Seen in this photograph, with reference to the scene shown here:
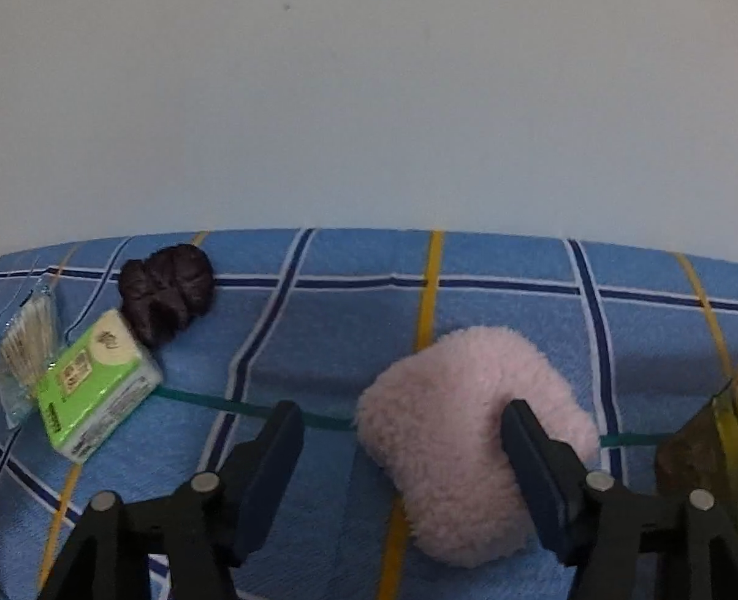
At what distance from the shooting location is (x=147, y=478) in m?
0.12

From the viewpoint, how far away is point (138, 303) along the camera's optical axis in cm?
15.5

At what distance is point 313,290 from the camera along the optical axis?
0.18m

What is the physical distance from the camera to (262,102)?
0.17 metres

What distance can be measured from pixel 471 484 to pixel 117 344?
0.497 feet

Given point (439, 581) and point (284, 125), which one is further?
point (284, 125)

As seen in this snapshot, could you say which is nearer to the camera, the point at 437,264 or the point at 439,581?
the point at 439,581

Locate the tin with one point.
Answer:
[729, 443]

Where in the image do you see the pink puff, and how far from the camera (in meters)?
(465, 443), 0.099 meters

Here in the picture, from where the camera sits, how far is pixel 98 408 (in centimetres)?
12.3

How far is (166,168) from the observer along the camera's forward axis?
0.20 metres

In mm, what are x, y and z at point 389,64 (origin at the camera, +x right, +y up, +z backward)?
(7, 106, -145)

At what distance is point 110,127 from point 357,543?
262 mm

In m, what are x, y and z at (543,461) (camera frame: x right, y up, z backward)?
(0.042, -0.040, -0.079)

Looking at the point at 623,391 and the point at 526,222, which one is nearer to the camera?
the point at 623,391

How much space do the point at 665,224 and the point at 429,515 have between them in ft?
0.66

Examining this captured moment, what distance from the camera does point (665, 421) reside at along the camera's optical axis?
0.364ft

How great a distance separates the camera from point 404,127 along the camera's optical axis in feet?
0.55

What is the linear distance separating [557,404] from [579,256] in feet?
0.37
